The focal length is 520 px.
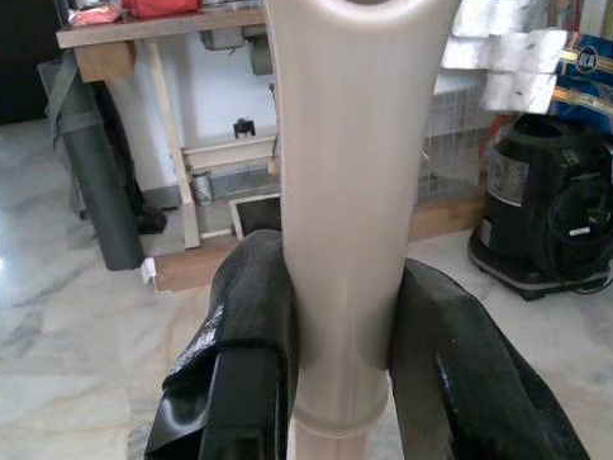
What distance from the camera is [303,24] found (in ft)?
0.211

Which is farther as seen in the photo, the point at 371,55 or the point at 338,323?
the point at 338,323

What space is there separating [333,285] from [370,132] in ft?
0.086

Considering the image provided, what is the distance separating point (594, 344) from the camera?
1.142m

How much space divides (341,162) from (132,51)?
1.385m

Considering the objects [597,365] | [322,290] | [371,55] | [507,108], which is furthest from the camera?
[507,108]

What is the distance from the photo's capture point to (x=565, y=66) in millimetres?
1215

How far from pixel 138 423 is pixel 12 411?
30.2cm

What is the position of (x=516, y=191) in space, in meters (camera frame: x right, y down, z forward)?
(0.502, -0.091, 1.248)

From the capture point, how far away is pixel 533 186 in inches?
47.50

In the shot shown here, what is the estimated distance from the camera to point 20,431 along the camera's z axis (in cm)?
105.8

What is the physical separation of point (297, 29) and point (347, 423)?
7.7 centimetres

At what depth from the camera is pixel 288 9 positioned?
0.064 m

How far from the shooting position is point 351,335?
89 millimetres

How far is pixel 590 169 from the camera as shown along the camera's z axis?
1158 millimetres

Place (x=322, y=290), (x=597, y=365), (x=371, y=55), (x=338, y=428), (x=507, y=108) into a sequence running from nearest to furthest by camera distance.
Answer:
(x=371, y=55) → (x=322, y=290) → (x=338, y=428) → (x=597, y=365) → (x=507, y=108)

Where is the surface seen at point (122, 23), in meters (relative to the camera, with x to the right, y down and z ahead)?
(-0.447, -0.501, 1.264)

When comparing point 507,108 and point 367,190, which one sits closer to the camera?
point 367,190

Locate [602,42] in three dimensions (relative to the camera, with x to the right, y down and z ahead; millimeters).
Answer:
(680, -431, 1209)

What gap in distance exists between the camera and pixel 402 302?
8.9 cm

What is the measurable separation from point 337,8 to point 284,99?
1.5 cm

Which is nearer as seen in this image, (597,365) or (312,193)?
(312,193)

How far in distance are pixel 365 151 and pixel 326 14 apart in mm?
18
